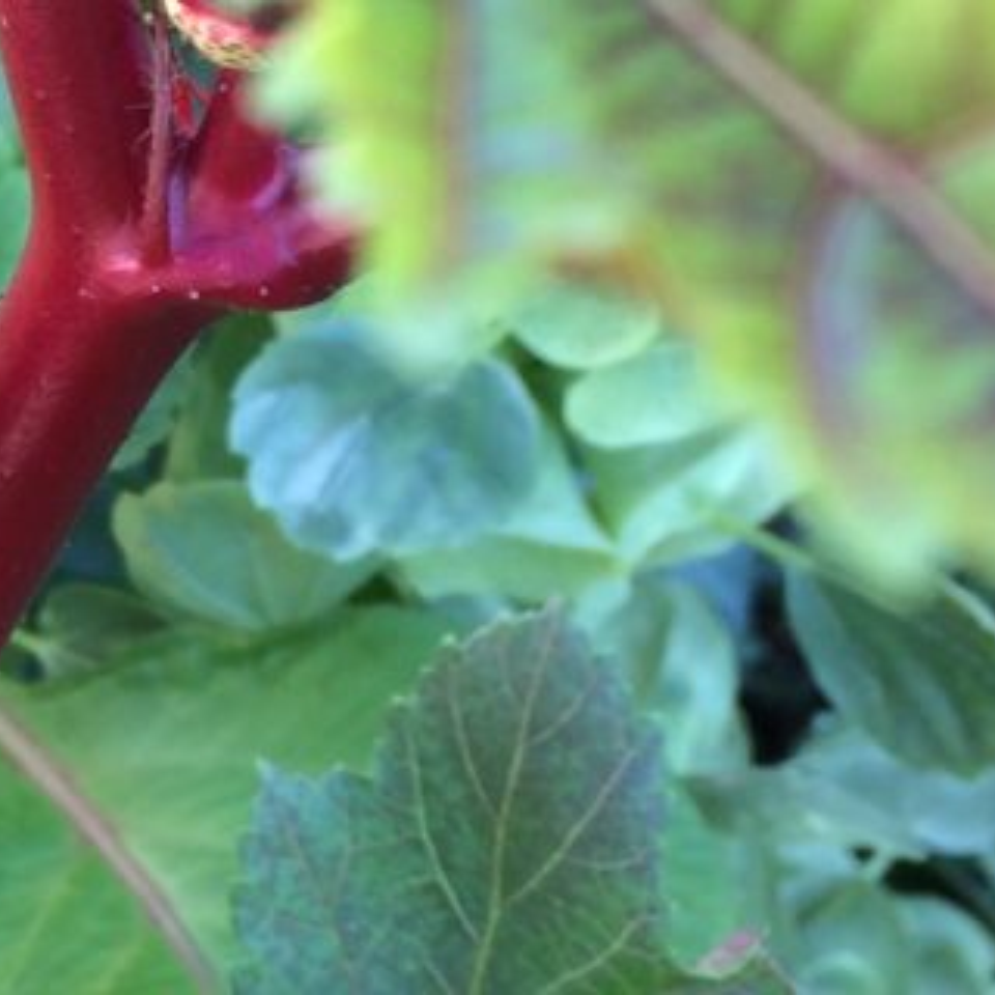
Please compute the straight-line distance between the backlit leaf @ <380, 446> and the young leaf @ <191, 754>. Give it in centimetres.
Close to 4.3 cm.
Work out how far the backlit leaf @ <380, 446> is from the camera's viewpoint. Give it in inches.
Approximately 18.9 in.
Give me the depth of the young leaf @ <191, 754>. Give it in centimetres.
46.9 cm or so.
